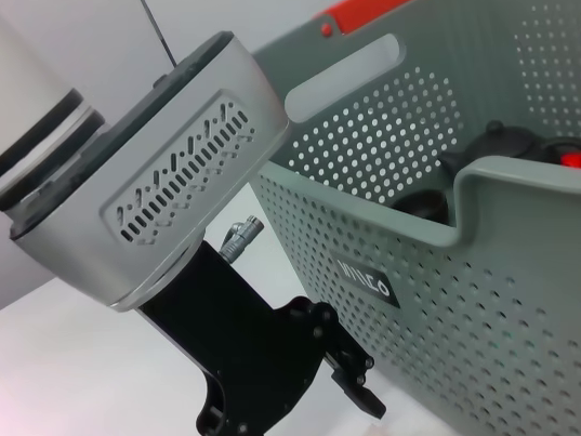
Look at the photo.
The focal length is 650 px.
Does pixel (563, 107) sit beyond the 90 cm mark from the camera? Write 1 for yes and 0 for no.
0

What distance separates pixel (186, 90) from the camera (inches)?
Approximately 8.7 in.

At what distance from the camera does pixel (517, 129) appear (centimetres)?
The camera is 50.5 cm from pixel (517, 129).

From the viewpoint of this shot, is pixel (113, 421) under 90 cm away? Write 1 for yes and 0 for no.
1

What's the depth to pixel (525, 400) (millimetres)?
Pixel (525, 400) sits about 268 mm away.

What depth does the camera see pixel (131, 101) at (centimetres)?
It's 92.2 cm away.

